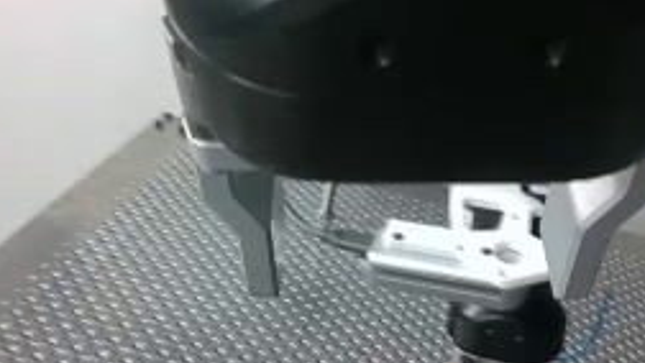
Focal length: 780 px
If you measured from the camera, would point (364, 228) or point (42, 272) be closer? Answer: Point (42, 272).
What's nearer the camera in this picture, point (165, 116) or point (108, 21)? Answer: Point (165, 116).
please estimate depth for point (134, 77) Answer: 153.0 centimetres.
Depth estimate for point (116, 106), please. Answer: 156.4 centimetres.
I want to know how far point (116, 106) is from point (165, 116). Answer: 59.6 centimetres.
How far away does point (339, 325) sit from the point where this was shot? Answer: 67.4 centimetres.
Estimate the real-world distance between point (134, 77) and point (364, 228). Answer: 84.1 centimetres.
